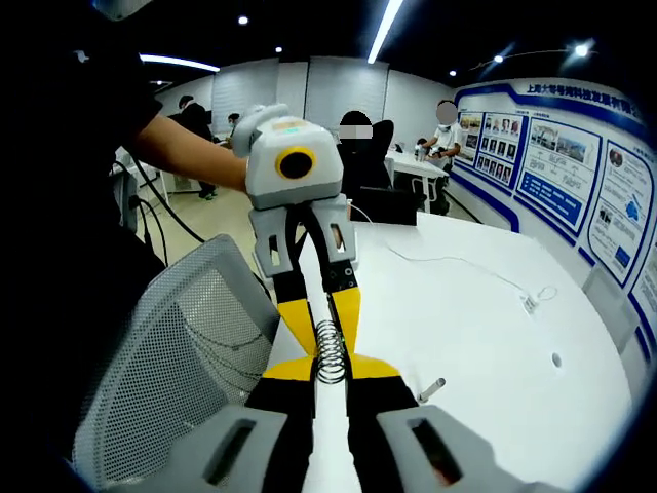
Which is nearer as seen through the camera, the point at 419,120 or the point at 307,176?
the point at 307,176

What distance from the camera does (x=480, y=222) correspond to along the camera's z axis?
2.835 m

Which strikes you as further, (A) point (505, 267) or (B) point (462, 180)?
(B) point (462, 180)

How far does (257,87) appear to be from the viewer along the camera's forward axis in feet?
11.426

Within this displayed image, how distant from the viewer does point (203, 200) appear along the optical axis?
2.810 metres

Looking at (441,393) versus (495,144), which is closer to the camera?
(441,393)

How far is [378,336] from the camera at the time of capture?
32.8 centimetres

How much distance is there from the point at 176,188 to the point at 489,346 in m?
4.327

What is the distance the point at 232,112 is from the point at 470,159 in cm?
503.6

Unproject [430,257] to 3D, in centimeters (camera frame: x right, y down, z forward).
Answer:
(26.4, 0.7, 53.9)

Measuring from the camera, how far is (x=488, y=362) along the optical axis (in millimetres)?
272

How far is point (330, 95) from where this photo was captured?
3649mm

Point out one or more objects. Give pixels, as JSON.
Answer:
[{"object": "spring", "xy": [329, 352]}]

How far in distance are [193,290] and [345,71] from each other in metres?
4.972

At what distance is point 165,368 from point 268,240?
0.191 m

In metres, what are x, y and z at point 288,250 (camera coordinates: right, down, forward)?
(-0.034, -0.004, 0.168)

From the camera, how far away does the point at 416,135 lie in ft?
12.910

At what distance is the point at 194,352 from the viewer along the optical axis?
206 millimetres
